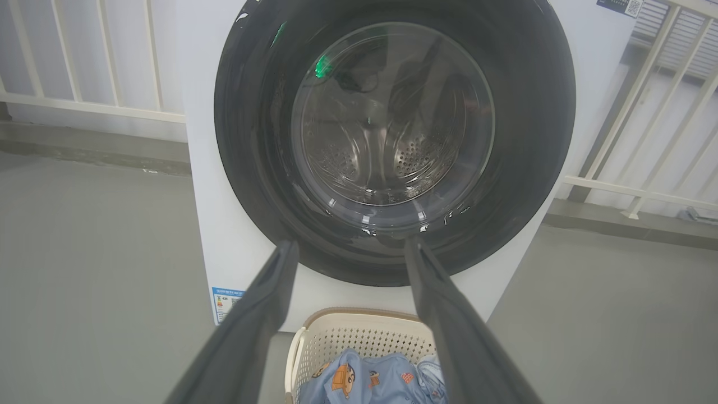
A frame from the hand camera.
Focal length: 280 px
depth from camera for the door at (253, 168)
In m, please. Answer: 0.41
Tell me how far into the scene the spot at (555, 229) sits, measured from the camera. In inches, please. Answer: 55
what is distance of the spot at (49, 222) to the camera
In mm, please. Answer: 852
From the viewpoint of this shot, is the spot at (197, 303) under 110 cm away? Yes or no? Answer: yes
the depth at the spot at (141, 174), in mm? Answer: 1236
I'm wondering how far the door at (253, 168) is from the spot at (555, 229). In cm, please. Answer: 153
